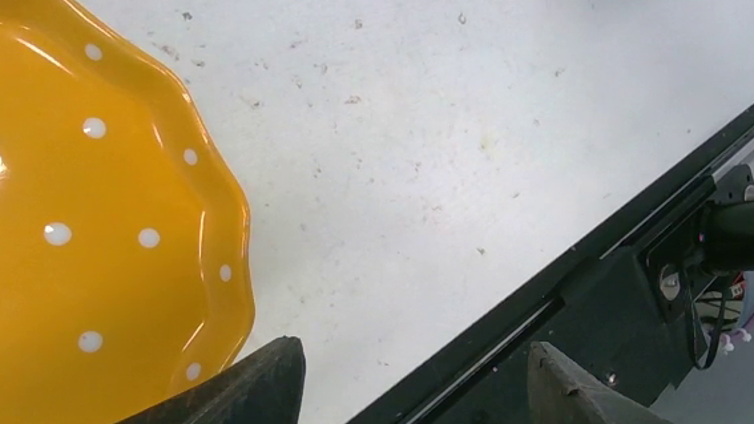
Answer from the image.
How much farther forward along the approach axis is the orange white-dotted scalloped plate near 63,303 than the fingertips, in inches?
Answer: 1.6 in.
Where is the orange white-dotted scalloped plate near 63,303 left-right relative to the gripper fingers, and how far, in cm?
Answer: Left 12.8 cm.
